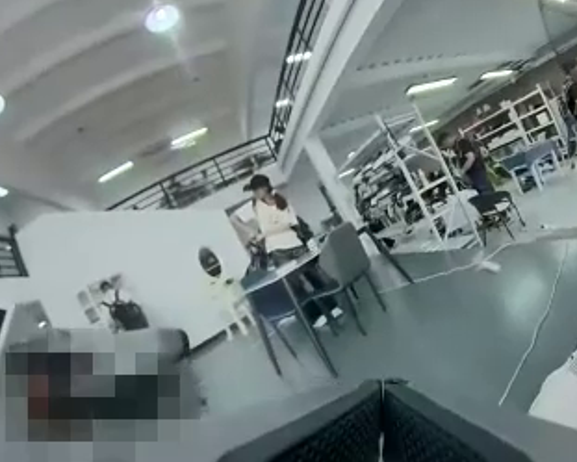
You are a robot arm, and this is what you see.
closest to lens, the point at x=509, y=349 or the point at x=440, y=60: point at x=509, y=349
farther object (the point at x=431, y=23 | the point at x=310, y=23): point at x=310, y=23
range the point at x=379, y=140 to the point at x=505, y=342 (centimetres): 287
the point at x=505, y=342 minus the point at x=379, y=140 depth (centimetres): -233
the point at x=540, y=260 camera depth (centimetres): 133
